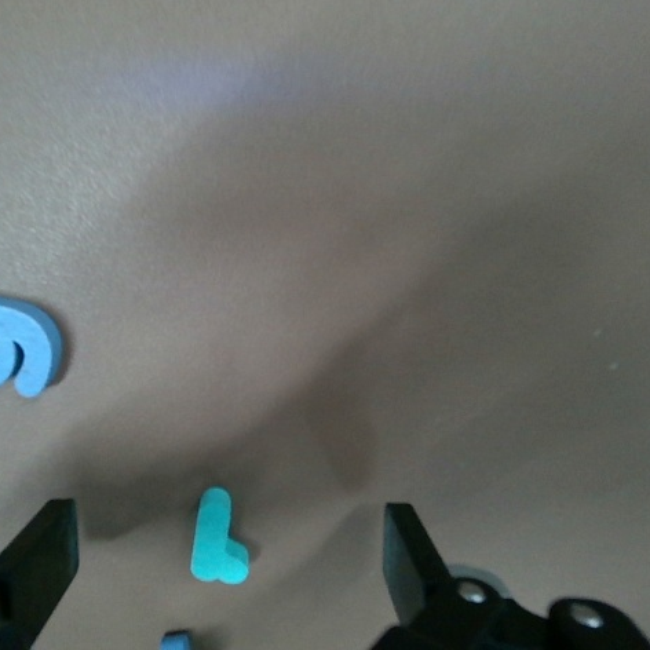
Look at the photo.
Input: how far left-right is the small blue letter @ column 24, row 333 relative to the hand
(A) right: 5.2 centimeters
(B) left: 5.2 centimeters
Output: (B)
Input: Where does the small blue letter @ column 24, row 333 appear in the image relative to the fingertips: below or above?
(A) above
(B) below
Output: (A)
